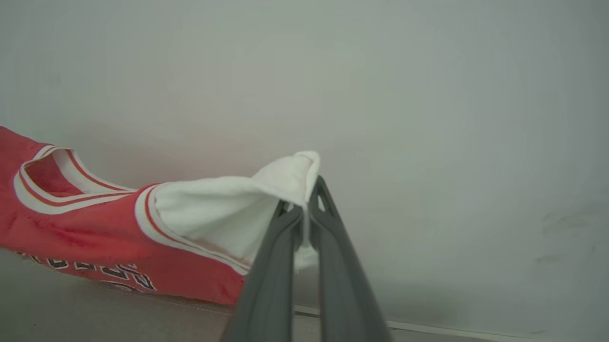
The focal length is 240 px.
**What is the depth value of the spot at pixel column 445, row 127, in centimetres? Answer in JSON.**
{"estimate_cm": 27.2}

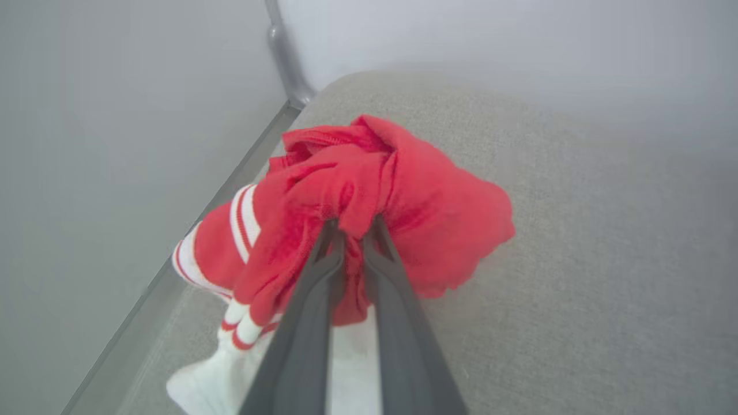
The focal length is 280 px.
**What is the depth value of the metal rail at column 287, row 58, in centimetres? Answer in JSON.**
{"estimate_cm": 61.7}

